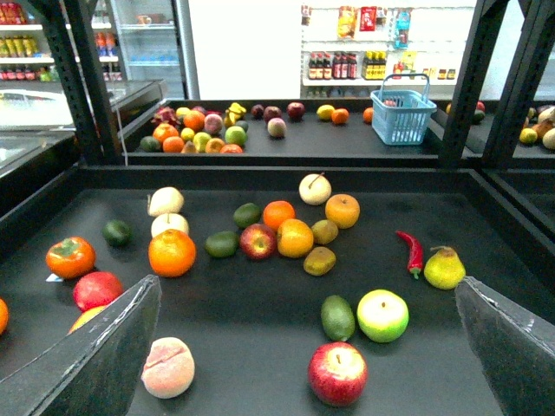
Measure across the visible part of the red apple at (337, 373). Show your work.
Actual size ≈ 8.1 cm
Edge pixels: (308, 373), (367, 373)
Size in the image = 367 - 308 = 59 px
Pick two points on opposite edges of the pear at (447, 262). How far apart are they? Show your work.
Actual size ≈ 8.0 cm
Edge pixels: (437, 287), (454, 249)
Size in the image = sqrt((454 - 437)^2 + (287 - 249)^2) = 42 px
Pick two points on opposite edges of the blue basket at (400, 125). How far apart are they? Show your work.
Actual size ≈ 26.9 cm
Edge pixels: (374, 111), (436, 107)
Size in the image = sqrt((436 - 374)^2 + (111 - 107)^2) = 62 px
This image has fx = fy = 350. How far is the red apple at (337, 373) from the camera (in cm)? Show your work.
Distance from the camera = focal length * actual size / size in the image = 350 * 8.1 / 59 = 48.1 cm
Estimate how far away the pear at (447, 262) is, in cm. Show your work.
Distance from the camera = focal length * actual size / size in the image = 350 * 8.0 / 42 = 66.7 cm
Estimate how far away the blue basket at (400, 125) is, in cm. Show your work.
Distance from the camera = focal length * actual size / size in the image = 350 * 26.9 / 62 = 151.9 cm
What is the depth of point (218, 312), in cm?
63.8
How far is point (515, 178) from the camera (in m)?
1.07
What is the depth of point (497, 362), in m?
0.09
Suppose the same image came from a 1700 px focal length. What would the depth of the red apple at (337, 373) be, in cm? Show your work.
Distance from the camera = focal length * actual size / size in the image = 1700 * 8.1 / 59 = 233.4 cm
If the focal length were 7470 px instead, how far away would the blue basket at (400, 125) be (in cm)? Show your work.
Distance from the camera = focal length * actual size / size in the image = 7470 * 26.9 / 62 = 3241.0 cm
